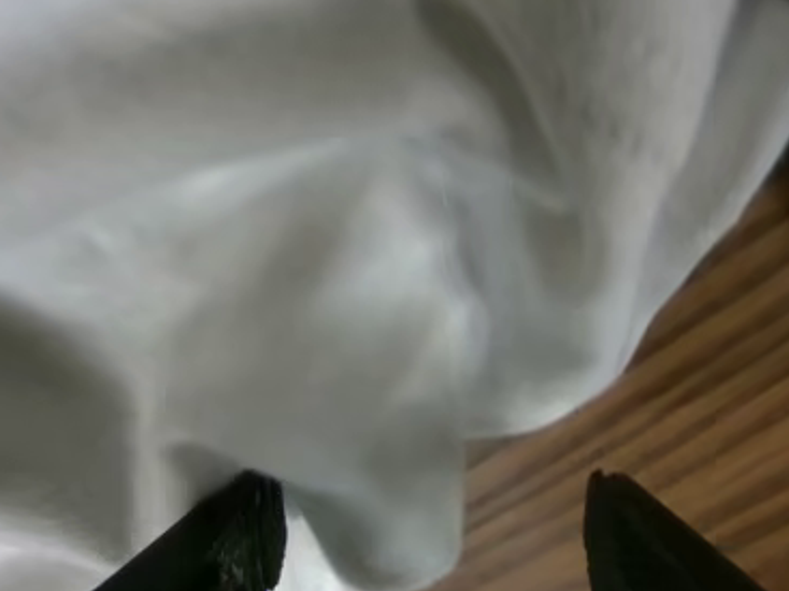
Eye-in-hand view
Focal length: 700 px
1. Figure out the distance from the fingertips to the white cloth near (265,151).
Close to 52 mm.
